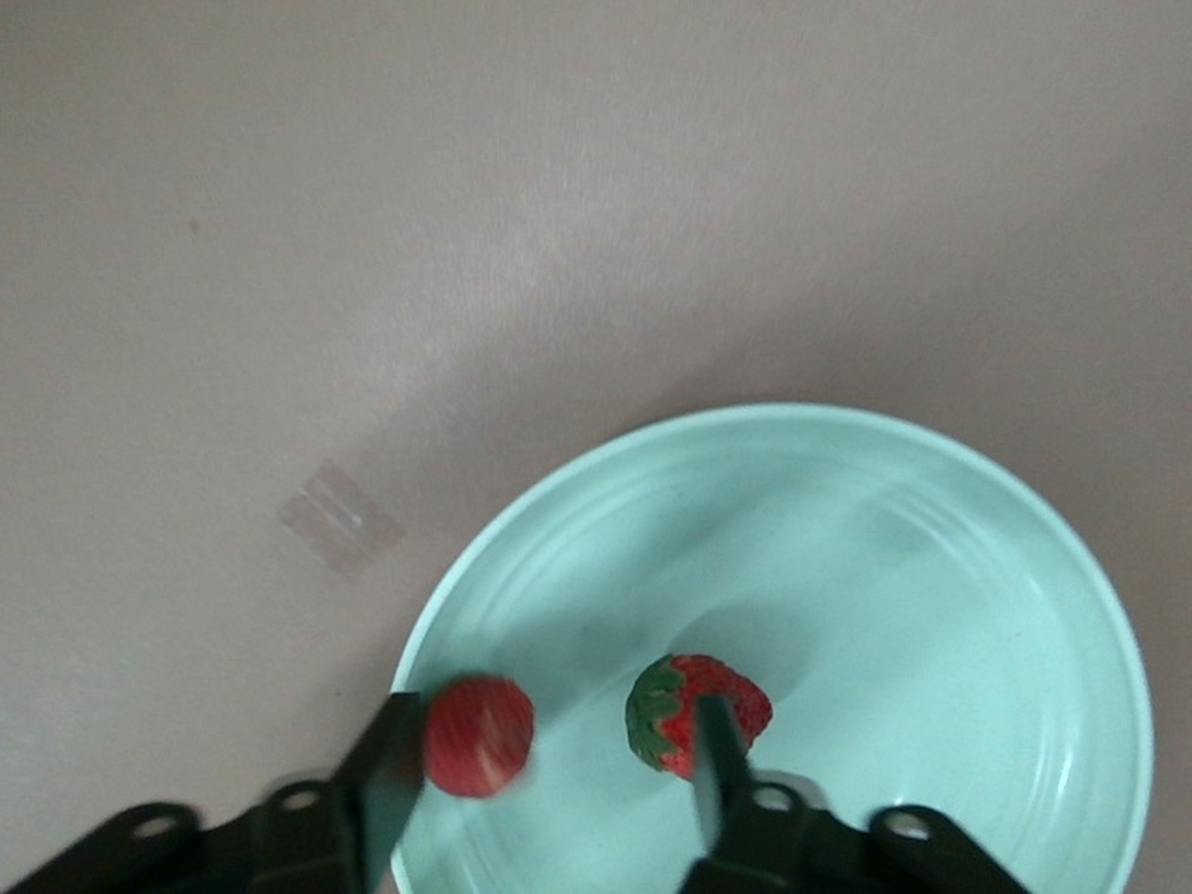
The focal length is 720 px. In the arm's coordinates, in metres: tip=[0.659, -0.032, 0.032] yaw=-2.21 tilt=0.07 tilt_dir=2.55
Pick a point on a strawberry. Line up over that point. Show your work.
Strawberry: at (477, 736)
Where the gripper would land: (563, 665)
Gap right in the picture ≈ -0.018 m
Gap up in the picture ≈ -0.004 m
Picture right, in the arm's axes = (cos(yaw), sin(yaw)) = (cos(-2.21), sin(-2.21)) = (-0.597, -0.803)
Picture up, in the arm's axes = (-sin(yaw), cos(yaw)) = (0.803, -0.597)
Move = gap right × picture right + gap up × picture up = -0.018 × (-0.597, -0.803) + (-0.004) × (0.803, -0.597) = (0.008, 0.017) m
New position = tip + move = (0.659, -0.032) + (0.008, 0.017) = (0.667, -0.015) m
Distance to move = √(0.008² + 0.017²) = 0.019 m
Lined up already (within 0.02 m)? 0.019 < 0.02, so yes
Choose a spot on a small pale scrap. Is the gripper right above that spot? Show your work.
Small pale scrap: at (341, 522)
Where the gripper would land: (563, 665)
Gap right in the picture ≈ -0.060 m
Gap up in the picture ≈ 0.039 m
Picture right, in the arm's axes = (cos(yaw), sin(yaw)) = (cos(-2.21), sin(-2.21)) = (-0.597, -0.803)
Picture up, in the arm's axes = (-sin(yaw), cos(yaw)) = (0.803, -0.597)
Move = gap right × picture right + gap up × picture up = -0.060 × (-0.597, -0.803) + 0.039 × (0.803, -0.597) = (0.067, 0.025) m
New position = tip + move = (0.659, -0.032) + (0.067, 0.025) = (0.726, -0.007) m
Distance to move = √(0.067² + 0.025²) = 0.072 m
Lined up (within 0.02 m)? 0.072 ≥ 0.02, so no
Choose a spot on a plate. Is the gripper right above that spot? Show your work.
Plate: at (934, 634)
Where the gripper would land: (563, 665)
Gap right in the picture ≈ 0.100 m
Gap up in the picture ≈ 0.007 m
Picture right, in the arm's axes = (cos(yaw), sin(yaw)) = (cos(-2.21), sin(-2.21)) = (-0.597, -0.803)
Picture up, in the arm's axes = (-sin(yaw), cos(yaw)) = (0.803, -0.597)
Move = gap right × picture right + gap up × picture up = 0.100 × (-0.597, -0.803) + 0.007 × (0.803, -0.597) = (-0.054, -0.084) m
New position = tip + move = (0.659, -0.032) + (-0.054, -0.084) = (0.605, -0.116) m
Distance to move = √((-0.054)² + (-0.084)²) = 0.100 m
Lined up (within 0.02 m)? 0.100 ≥ 0.02, so no
